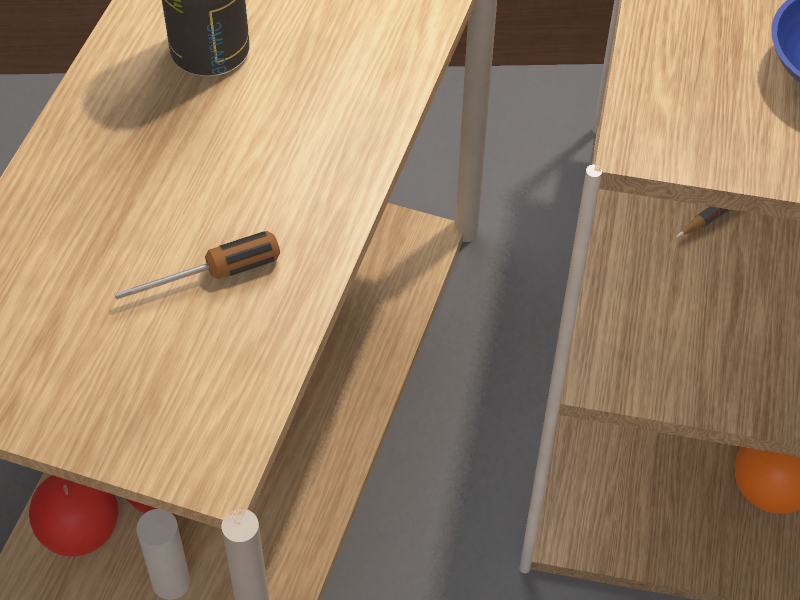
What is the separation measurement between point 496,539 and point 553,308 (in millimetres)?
218

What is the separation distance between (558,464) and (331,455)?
17.4 centimetres

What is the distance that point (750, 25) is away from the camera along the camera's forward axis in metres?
0.840

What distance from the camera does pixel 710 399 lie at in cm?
96.7

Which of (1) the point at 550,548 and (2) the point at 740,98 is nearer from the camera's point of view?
(2) the point at 740,98

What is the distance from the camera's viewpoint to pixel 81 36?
264.2cm

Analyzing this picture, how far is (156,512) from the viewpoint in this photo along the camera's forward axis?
1070 millimetres

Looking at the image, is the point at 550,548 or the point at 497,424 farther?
the point at 497,424

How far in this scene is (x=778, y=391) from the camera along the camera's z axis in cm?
97.0

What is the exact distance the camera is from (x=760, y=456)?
113.7 cm

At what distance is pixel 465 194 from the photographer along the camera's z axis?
4.197ft

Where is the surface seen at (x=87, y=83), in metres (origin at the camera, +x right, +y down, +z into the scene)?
(-0.205, -0.142, 1.025)

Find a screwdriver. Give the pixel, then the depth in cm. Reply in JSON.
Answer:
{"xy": [224, 260], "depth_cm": 92.2}

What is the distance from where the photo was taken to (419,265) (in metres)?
1.302

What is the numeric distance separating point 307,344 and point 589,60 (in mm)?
1803

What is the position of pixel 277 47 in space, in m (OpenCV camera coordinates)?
(-0.082, -0.169, 1.045)

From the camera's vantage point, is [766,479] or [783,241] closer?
[783,241]

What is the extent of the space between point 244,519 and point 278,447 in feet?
0.172
